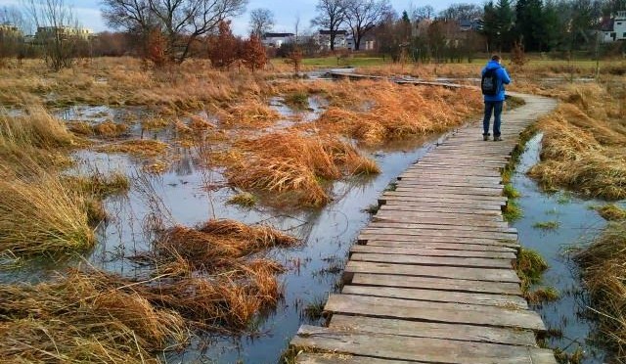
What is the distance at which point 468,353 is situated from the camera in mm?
3186

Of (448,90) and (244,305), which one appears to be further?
(448,90)

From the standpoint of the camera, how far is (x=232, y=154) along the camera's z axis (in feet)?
33.3

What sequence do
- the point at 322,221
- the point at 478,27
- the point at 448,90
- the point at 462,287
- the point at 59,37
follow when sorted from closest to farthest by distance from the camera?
1. the point at 462,287
2. the point at 322,221
3. the point at 448,90
4. the point at 59,37
5. the point at 478,27

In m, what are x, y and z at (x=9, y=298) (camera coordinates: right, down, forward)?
(-2.40, 0.92, 4.11)

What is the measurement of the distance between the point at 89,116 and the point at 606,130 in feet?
45.7

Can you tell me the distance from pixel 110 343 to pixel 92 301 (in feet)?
2.13

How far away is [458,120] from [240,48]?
730 inches

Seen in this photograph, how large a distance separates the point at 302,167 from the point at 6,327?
18.3 feet

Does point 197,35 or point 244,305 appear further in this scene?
point 197,35

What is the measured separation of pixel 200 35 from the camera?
133 feet

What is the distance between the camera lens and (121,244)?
5887mm

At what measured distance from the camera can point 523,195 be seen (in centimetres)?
776

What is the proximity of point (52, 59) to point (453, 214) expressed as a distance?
2754 cm

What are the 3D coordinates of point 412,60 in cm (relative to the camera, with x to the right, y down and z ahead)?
(710, -871, 3719)

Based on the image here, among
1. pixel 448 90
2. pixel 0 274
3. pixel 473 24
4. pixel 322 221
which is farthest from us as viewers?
pixel 473 24

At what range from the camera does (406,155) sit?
11.1 meters

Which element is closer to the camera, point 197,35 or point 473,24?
point 197,35

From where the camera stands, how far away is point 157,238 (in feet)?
19.2

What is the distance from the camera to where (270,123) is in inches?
574

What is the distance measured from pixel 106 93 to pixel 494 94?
1582 cm

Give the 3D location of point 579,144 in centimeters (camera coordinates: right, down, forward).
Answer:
(506, -71, 988)

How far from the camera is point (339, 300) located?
155 inches
